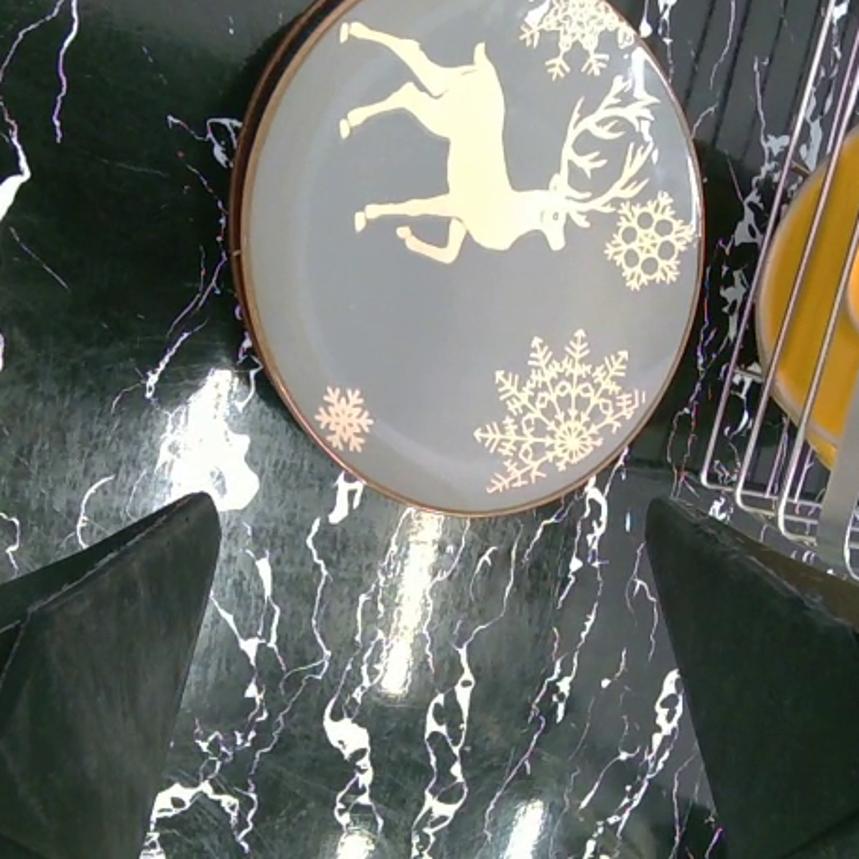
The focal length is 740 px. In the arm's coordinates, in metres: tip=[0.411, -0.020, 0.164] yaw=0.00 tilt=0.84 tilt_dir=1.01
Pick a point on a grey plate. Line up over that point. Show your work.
Grey plate: at (470, 200)
Spot straight below the gripper: (234, 400)
Error right in the image: about 0.090 m
Error up in the image: about 0.077 m
Image right, in the arm's axes = (cos(yaw), sin(yaw)) = (cos(0.00), sin(0.00)) = (1.000, 0.000)
Image up, in the arm's axes = (-sin(yaw), cos(yaw)) = (0.000, 1.000)
Move = error right * image right + error up * image up = 0.090 * (1.000, 0.000) + 0.077 * (0.000, 1.000) = (0.090, 0.077) m
New position = tip + move = (0.411, -0.020) + (0.090, 0.077) = (0.501, 0.057) m
Length of the move = sqrt(0.090^2 + 0.077^2) = 0.118 m
Lined up before the move (within 0.02 m)? 0.118 >= 0.02, so no
